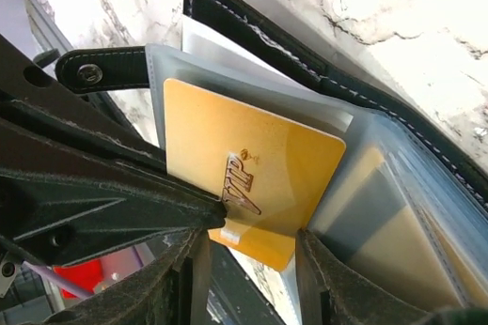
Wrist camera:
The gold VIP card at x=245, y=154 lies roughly 4 cm from the fingertips.
